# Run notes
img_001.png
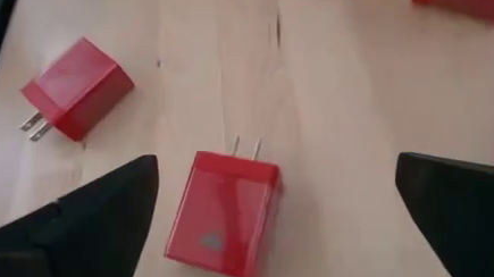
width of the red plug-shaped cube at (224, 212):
43 millimeters
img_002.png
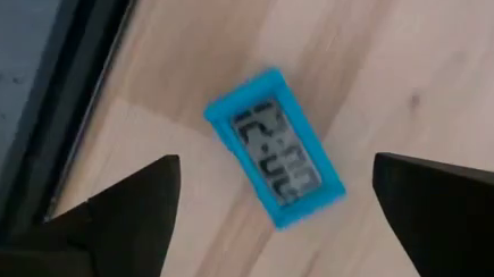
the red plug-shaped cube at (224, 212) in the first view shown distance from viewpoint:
177 millimeters
